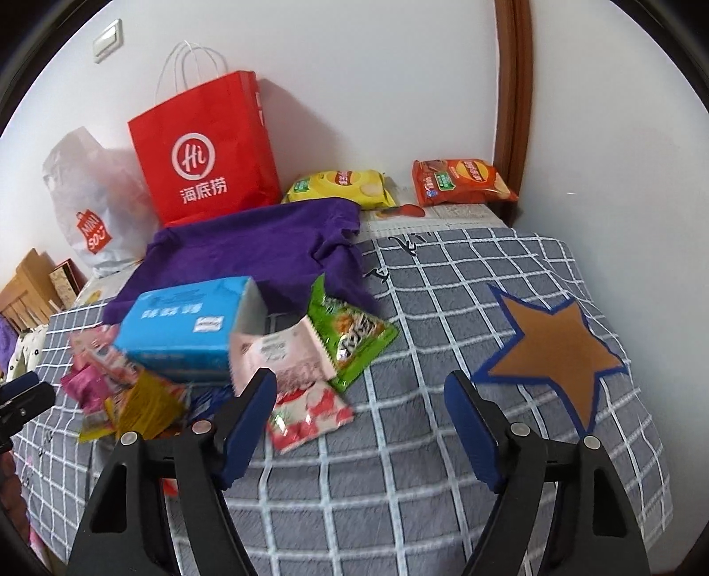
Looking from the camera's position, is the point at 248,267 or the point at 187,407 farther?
the point at 248,267

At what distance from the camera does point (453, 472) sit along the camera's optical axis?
14.7 cm

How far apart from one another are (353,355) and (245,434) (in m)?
0.147

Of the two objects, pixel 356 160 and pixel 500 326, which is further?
pixel 356 160

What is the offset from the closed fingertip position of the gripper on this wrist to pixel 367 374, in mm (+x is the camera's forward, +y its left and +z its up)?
(90, -5, -23)

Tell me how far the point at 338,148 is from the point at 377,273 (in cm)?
30.9

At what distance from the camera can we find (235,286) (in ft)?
0.747

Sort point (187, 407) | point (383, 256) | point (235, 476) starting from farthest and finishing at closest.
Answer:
point (383, 256) → point (187, 407) → point (235, 476)

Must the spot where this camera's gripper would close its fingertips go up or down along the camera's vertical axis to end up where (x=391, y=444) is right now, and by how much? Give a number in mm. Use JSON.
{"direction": "down", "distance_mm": 64}

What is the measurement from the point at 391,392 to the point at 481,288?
0.516 feet

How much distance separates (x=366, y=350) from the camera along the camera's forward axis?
0.742ft

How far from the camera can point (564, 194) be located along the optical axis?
347 mm

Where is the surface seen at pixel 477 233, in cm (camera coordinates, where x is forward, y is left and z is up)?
(35.4, -16.5, 9.7)

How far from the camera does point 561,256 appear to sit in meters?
0.329

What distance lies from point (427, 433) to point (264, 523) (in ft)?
0.433

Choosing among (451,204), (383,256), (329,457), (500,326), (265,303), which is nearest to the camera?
(329,457)

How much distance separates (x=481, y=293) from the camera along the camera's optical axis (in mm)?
275

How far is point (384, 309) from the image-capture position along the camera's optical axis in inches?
10.51

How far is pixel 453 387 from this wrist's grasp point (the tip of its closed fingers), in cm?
4.6

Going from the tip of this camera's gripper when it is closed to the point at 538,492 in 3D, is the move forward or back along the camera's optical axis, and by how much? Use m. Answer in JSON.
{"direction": "back", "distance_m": 0.086}

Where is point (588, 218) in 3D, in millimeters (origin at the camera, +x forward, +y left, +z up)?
(303, -359, 132)

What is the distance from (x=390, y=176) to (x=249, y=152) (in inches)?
11.19

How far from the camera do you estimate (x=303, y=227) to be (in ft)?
1.321

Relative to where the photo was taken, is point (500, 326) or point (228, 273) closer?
point (500, 326)

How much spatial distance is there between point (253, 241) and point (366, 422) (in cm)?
31.7

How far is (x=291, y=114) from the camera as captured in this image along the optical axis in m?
0.404

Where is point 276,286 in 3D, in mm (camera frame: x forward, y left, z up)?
(259, 82, 15)
